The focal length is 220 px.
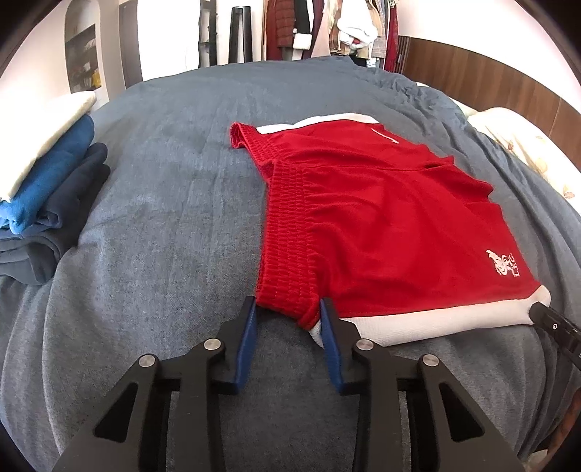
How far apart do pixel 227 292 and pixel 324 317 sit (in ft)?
0.19

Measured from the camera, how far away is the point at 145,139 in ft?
0.90

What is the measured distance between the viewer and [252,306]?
4.10 inches

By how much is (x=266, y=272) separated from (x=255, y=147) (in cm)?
15.9

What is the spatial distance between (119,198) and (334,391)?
25.0 centimetres

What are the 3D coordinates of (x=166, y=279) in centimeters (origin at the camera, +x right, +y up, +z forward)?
(-7.8, -2.1, 12.7)

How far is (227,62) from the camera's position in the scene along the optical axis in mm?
1283

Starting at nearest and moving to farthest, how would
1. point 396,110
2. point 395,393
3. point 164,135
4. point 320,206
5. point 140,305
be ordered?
point 395,393
point 140,305
point 320,206
point 164,135
point 396,110

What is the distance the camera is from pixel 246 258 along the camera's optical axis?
0.14 m

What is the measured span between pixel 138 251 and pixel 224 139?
191 mm

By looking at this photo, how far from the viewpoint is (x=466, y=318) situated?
0.11m

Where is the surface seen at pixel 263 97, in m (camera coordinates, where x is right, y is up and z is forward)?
(-0.055, 0.329, 0.411)

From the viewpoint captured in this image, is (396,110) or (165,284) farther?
(396,110)

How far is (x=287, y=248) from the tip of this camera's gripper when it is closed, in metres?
0.03

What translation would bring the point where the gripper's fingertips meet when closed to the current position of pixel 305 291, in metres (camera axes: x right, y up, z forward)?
(0.009, 0.012, -0.015)

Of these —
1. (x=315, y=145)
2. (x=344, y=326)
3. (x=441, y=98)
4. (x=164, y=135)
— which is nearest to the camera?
(x=344, y=326)

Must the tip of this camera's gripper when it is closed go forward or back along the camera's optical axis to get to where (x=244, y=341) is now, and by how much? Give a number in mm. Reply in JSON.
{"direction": "back", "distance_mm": 50}

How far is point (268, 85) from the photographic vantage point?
1.659ft

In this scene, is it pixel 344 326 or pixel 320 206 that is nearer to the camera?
pixel 344 326

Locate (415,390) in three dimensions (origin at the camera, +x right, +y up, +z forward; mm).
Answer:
(45, -51, 57)

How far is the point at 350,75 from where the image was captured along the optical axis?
2.746 feet

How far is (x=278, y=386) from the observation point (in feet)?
0.30

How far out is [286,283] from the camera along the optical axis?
0.12 metres

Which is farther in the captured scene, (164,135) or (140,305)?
(164,135)

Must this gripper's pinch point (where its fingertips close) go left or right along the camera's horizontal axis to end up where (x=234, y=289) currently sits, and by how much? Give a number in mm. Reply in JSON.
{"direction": "left", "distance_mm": 31}

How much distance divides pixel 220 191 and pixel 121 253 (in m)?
0.10

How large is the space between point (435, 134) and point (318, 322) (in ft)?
1.68
